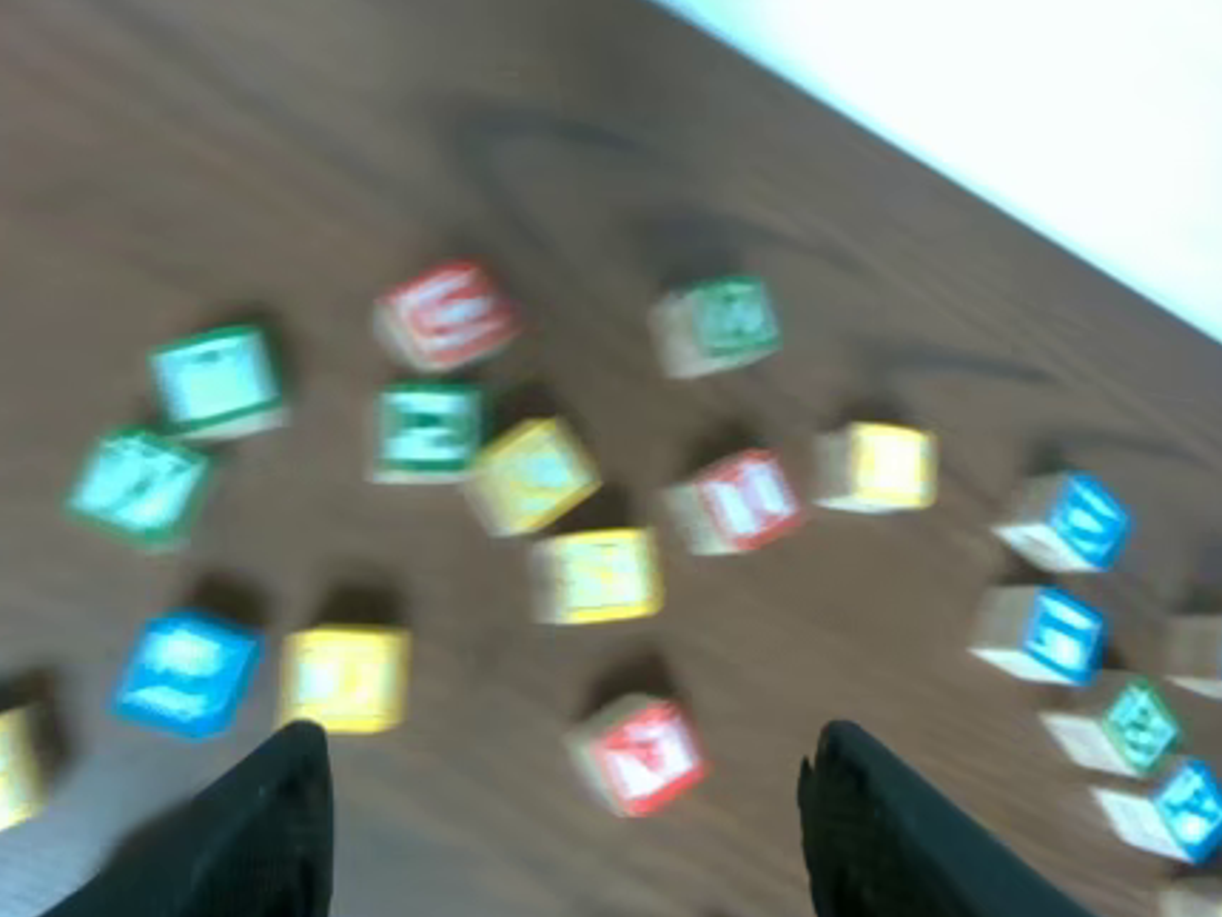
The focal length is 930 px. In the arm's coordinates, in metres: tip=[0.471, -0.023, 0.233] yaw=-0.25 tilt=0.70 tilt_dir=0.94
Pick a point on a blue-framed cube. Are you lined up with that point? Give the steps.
Blue-framed cube: pixel (186, 679)
Where the gripper would land if it went straight down: (356, 672)
Offset right in the image ≈ -0.050 m
Offset up in the image ≈ -0.002 m
Image right, in the arm's axes = (cos(yaw), sin(yaw)) = (cos(-0.25), sin(-0.25)) = (0.969, -0.247)
Image up, in the arm's axes = (-sin(yaw), cos(yaw)) = (0.247, 0.969)
Move = offset right × image right + offset up × image up = -0.050 × (0.969, -0.247) + (-0.002) × (0.247, 0.969) = (-0.049, 0.010) m
New position = tip + move = (0.471, -0.023) + (-0.049, 0.010) = (0.422, -0.013) m
Length of the move = √((-0.049)² + 0.010²) = 0.050 m
Lined up (within 0.02 m)? 0.050 ≥ 0.02, so no
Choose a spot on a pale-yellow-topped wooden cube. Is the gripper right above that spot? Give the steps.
Pale-yellow-topped wooden cube: pixel (596, 565)
Where the gripper would land if it went straight down: (356, 672)
Offset right in the image ≈ 0.079 m
Offset up in the image ≈ 0.036 m
Image right, in the arm's axes = (cos(yaw), sin(yaw)) = (cos(-0.25), sin(-0.25)) = (0.969, -0.247)
Image up, in the arm's axes = (-sin(yaw), cos(yaw)) = (0.247, 0.969)
Move = offset right × image right + offset up × image up = 0.079 × (0.969, -0.247) + 0.036 × (0.247, 0.969) = (0.085, 0.015) m
New position = tip + move = (0.471, -0.023) + (0.085, 0.015) = (0.556, -0.008) m
Length of the move = √(0.085² + 0.015²) = 0.086 m
Lined up (within 0.02 m)? 0.086 ≥ 0.02, so no
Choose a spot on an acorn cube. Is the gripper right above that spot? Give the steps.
Acorn cube: pixel (1063, 531)
Where the gripper would land if it went straight down: (356, 672)
Offset right in the image ≈ 0.278 m
Offset up in the image ≈ 0.055 m
Image right, in the arm's axes = (cos(yaw), sin(yaw)) = (cos(-0.25), sin(-0.25)) = (0.969, -0.247)
Image up, in the arm's axes = (-sin(yaw), cos(yaw)) = (0.247, 0.969)
Move = offset right × image right + offset up × image up = 0.278 × (0.969, -0.247) + 0.055 × (0.247, 0.969) = (0.283, -0.015) m
New position = tip + move = (0.471, -0.023) + (0.283, -0.015) = (0.754, -0.038) m
Length of the move = √(0.283² + (-0.015)²) = 0.283 m
Lined up (within 0.02 m)? 0.283 ≥ 0.02, so no
